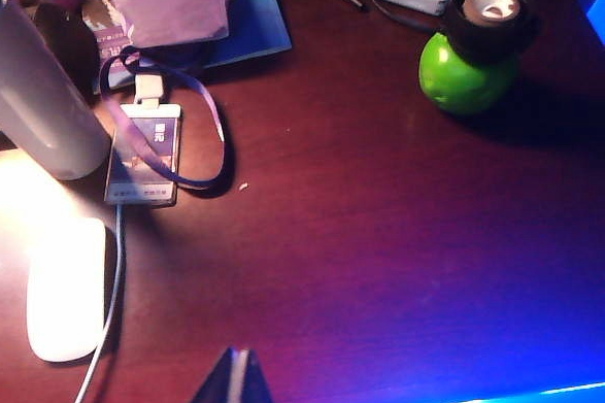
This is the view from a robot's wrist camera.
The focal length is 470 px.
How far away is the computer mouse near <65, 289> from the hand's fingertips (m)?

approx 0.322 m

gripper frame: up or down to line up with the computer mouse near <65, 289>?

down

